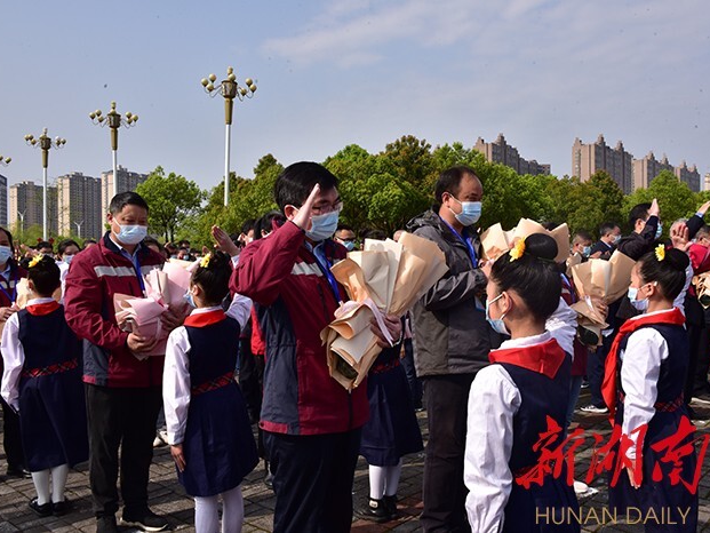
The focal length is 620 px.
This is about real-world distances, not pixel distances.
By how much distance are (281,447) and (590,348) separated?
9.12 ft

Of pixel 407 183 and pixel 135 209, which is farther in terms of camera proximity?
pixel 407 183

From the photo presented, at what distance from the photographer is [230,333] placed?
386 centimetres

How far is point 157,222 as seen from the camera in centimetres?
5832

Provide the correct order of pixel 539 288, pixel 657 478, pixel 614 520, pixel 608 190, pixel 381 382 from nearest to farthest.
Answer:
pixel 539 288, pixel 657 478, pixel 614 520, pixel 381 382, pixel 608 190

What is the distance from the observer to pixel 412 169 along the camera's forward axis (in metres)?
44.2

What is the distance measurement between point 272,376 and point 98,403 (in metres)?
1.97

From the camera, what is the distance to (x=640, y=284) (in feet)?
12.7

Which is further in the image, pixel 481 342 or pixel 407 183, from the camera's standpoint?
pixel 407 183

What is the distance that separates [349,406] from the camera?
301cm

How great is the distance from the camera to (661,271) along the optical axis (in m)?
3.80

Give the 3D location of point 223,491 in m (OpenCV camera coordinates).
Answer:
(-0.78, 1.33, 3.67)

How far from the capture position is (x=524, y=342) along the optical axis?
2.45 metres

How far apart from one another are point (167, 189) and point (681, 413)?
191 feet

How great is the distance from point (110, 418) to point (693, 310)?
22.7ft

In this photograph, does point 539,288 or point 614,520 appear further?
point 614,520

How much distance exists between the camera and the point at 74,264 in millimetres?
4304

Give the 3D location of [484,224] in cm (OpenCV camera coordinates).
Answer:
(949, -307, 4566)

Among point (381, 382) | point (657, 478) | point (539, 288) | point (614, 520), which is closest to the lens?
point (539, 288)

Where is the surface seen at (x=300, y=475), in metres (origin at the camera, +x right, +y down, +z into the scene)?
(-0.26, 0.97, 2.89)

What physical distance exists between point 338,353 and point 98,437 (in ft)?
8.12

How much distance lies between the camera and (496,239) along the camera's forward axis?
3869 mm

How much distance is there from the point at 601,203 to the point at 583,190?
2.06 metres
